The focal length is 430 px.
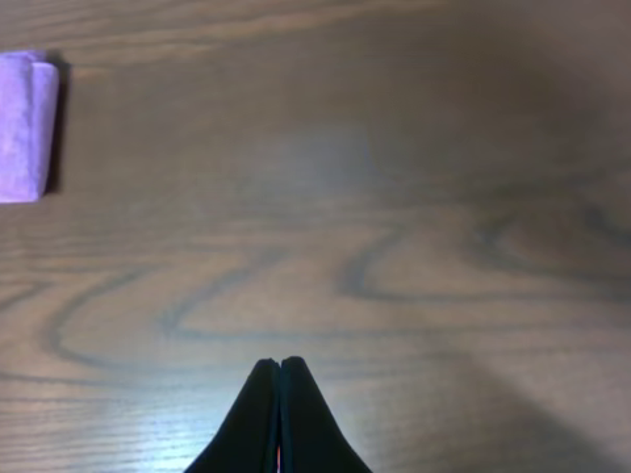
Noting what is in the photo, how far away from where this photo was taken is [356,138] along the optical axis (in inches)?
12.93

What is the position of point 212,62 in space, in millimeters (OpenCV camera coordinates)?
(-87, -146, 349)

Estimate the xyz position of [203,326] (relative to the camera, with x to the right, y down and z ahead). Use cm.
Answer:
(-8.3, 6.6, 30.8)

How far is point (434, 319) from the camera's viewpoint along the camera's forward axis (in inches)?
11.81

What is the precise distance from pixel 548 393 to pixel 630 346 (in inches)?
2.34

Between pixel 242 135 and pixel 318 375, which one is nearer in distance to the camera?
pixel 318 375

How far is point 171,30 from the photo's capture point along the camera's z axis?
35.8cm

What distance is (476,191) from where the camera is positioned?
31.5 cm

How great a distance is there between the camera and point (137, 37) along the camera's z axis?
0.359 meters

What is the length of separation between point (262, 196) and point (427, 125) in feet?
0.443

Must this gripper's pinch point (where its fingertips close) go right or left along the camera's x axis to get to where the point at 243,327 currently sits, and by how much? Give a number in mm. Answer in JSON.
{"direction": "left", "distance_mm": 43}

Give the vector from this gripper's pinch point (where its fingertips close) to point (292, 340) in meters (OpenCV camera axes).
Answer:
(-0.008, 0.040, 0.208)

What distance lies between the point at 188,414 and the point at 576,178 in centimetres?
31.9

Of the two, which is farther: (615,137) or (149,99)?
(149,99)

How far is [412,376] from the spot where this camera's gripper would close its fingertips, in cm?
22.0

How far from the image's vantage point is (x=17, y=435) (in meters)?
0.300

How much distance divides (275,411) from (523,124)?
31.7 centimetres

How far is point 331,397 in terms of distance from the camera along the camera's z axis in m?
0.294

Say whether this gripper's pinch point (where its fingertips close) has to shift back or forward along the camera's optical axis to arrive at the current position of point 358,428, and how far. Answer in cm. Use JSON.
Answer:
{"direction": "forward", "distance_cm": 19.4}

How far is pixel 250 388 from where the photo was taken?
7.5 cm

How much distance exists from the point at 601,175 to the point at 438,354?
6.62 inches

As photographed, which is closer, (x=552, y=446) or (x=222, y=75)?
(x=552, y=446)

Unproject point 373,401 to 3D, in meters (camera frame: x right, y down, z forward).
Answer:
(0.039, 0.111, 0.292)

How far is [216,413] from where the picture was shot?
0.295m

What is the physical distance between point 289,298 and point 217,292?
54 mm
